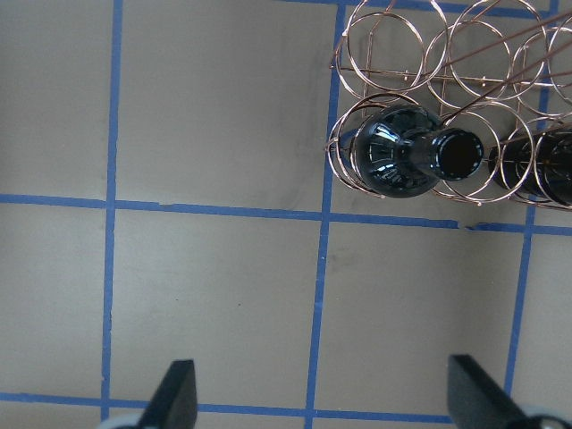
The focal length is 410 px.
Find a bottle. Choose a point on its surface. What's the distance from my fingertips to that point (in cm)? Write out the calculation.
Where the fingertips would meet: pixel (319, 367), depth ≈ 16.0 cm
Bottle: pixel (404, 149), depth ≈ 27.7 cm
Ahead = object depth - fingertip depth = 27.7 - 16.0 = 11.7 cm
Right of the fingertips ≈ 6.5 cm
Down from the fingertips ≈ -10.2 cm
Distance = √(ahead² + right² + down²) = √(11.7² + 6.5² + (-10.2)²) = 16.8 cm
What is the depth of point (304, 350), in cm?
49.1
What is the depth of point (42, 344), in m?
0.485
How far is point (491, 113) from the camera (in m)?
0.464
